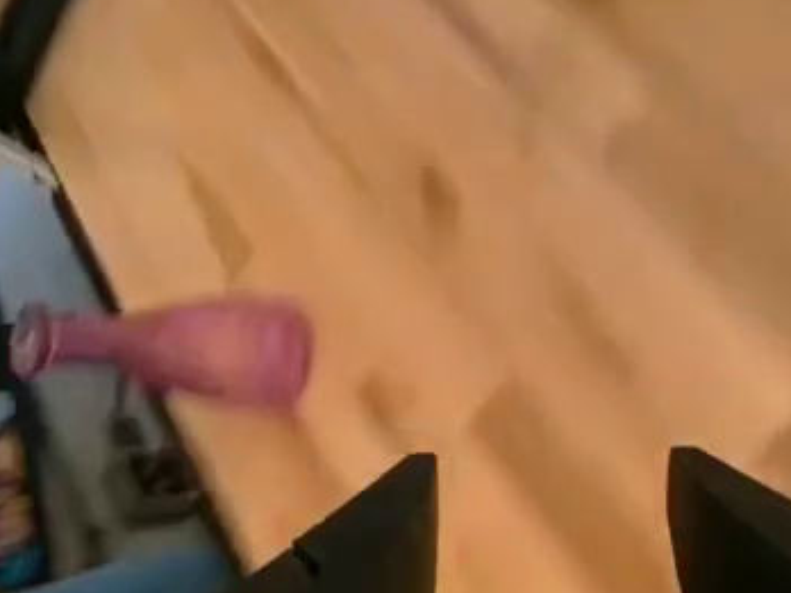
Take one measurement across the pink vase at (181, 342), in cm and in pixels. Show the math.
Real span ≈ 15.1 cm
Opposite edges: (17, 321), (310, 359)
Apparent span = sqrt((310 - 17)^2 + (359 - 321)^2) = 295 px
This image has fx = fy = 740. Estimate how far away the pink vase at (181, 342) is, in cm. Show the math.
Depth = focal length * real span / apparent span = 740 * 15.1 / 295 = 37.9 cm
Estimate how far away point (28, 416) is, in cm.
234.8
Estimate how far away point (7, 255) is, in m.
2.392
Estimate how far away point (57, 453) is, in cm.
232.4
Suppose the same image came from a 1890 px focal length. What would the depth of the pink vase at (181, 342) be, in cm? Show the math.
Depth = focal length * real span / apparent span = 1890 * 15.1 / 295 = 96.7 cm
